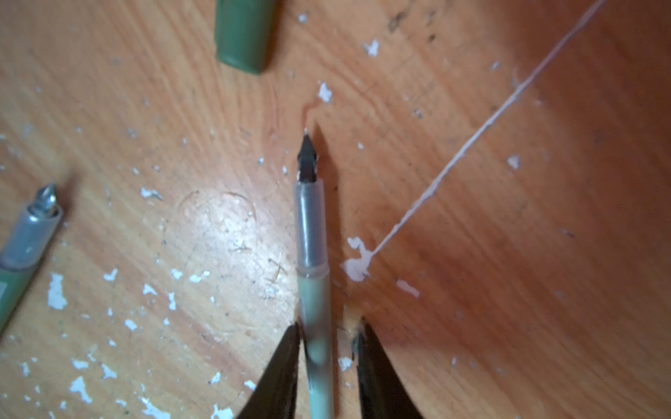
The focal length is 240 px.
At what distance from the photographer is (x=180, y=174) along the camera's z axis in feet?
0.288

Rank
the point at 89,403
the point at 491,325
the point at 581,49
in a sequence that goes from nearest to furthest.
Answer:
the point at 581,49 → the point at 491,325 → the point at 89,403

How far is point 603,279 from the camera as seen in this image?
8.0 centimetres

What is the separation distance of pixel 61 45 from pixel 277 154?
3.24 inches

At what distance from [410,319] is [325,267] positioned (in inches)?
1.62

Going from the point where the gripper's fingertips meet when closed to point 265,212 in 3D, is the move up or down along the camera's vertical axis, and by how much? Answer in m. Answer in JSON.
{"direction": "up", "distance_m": 0.048}

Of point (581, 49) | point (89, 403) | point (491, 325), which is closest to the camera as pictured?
point (581, 49)

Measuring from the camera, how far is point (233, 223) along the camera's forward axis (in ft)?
0.297

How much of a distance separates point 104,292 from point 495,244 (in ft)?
0.538

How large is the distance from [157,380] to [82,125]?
114 mm

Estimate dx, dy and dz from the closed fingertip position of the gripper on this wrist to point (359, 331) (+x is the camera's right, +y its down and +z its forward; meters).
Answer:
(0.012, -0.002, 0.001)

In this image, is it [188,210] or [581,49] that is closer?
[581,49]

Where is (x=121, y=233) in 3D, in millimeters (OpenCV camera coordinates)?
(-86, 11, 98)

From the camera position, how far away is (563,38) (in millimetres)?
65

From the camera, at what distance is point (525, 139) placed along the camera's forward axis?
0.236 ft

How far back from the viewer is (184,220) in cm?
9.3

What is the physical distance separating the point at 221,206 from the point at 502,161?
0.320 ft

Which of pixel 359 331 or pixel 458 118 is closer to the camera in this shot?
pixel 458 118

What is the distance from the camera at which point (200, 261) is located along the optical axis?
97 millimetres

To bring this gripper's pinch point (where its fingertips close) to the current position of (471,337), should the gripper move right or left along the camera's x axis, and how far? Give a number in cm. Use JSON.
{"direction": "right", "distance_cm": 5.5}

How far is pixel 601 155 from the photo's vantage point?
71 mm

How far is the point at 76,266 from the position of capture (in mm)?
105

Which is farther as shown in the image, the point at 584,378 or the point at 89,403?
the point at 89,403

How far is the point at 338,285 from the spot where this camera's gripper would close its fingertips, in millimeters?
22

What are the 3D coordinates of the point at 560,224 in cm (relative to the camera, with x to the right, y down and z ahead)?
(7.6, 0.6, 7.7)

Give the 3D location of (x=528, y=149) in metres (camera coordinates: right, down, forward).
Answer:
(0.062, -0.016, 0.072)

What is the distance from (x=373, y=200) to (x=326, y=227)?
1.9cm
